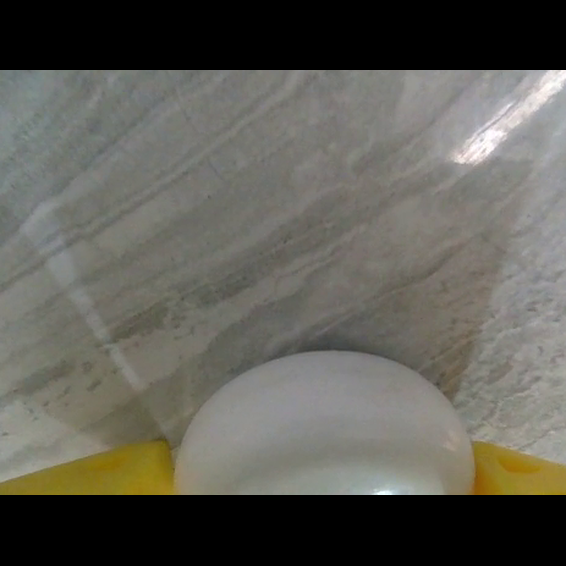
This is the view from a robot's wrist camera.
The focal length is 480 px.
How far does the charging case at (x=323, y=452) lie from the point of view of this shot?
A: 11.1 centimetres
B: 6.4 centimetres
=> B
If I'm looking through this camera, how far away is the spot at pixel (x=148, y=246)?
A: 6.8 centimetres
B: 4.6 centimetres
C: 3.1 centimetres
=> A
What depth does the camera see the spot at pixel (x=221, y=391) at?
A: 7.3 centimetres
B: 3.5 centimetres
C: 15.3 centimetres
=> A
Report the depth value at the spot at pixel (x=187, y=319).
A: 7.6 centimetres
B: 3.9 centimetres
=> A
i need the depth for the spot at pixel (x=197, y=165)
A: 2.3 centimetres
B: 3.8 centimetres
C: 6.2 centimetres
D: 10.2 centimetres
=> C
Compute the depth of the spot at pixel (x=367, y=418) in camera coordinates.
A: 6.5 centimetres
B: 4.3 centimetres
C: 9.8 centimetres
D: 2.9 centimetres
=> A
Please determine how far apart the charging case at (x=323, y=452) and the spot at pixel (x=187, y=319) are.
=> 2.9 centimetres.
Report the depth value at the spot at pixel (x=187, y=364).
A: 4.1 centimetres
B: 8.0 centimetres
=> B
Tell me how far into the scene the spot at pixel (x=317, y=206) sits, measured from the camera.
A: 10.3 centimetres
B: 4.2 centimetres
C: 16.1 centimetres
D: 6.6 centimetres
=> D
